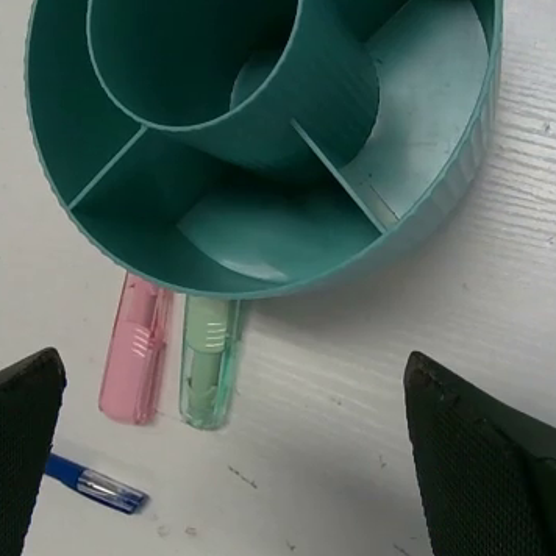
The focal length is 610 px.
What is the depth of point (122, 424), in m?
0.305
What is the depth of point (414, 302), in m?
0.251
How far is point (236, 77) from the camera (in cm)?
24.6
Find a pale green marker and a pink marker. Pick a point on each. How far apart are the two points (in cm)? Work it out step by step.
Pale green marker: pixel (208, 369), depth ~ 27.7 cm
Pink marker: pixel (136, 366), depth ~ 29.1 cm
Gap in the image plane ~ 3.5 cm
Depth gap = 29.1 - 27.7 = 1.4 cm
Straight-line distance = sqrt(gap in the image plane**2 + depth gap**2) = sqrt(3.5**2 + 1.4**2) = 3.8 cm
